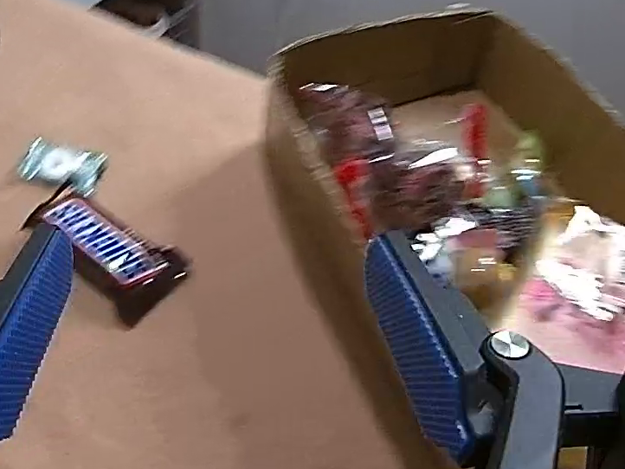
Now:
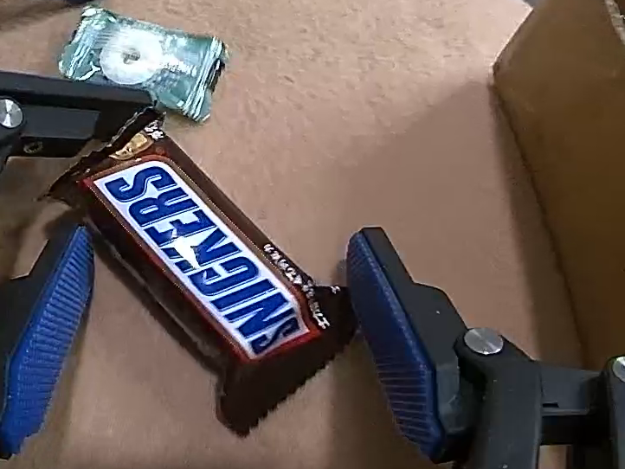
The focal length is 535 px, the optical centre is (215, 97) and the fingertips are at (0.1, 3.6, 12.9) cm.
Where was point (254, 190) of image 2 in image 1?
[122, 212]
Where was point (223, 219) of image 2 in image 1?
[105, 222]
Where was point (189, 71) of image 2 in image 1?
[88, 170]
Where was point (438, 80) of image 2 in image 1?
[228, 148]
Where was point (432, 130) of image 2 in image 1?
[223, 174]
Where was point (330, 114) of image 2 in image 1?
[163, 175]
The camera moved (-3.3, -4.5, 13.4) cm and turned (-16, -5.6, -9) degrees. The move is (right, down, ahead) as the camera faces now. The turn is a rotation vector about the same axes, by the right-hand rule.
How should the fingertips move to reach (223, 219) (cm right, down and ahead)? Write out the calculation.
Match in image 1: (105, 222)
Lens distortion: small
Without the rotation = (105, 222) rotated by (16, 5.6, 9) degrees = (155, 56)
Disparity in y = 56 - 219 = -163 px
Pixels from centre = 56 - 97 = -41 px
Depth = (focal length * move down - pixels from centre * move ahead) / disparity = (535 * (-4.5) - (-41) * 13.4) / (-163) = (-2407.5 - (-549.4)) / (-163) = -1858.1 / (-163) = 11.4 cm
Right of the camera = (x - centre x) * depth / focal length = (223 - 215) * 11.4 / 535 = 0.2 cm
Down from the camera = (y - centre y) * depth / focal length = (219 - 97) * 11.4 / 535 = 2.6 cm
From the fingertips = (right, down, depth) - fingertips = (0.2, 2.6, 11.4) - (0.1, 3.6, 12.9) = (0.1, -1.0, -1.5) cm
Between the fingers? maybe
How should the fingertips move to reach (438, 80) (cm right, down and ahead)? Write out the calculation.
Match in image 1: (228, 148)
Lens distortion: too large to triangulate
Depth ≈ 15.7 cm
Right of the camera ≈ 7.0 cm
Down from the camera ≈ -0.6 cm
From the fingertips = (right, down, depth) - fingertips = (7.0, -0.6, 15.7) - (0.1, 3.6, 12.9) = (6.9, -4.2, 2.8) cm
Between the fingers? no
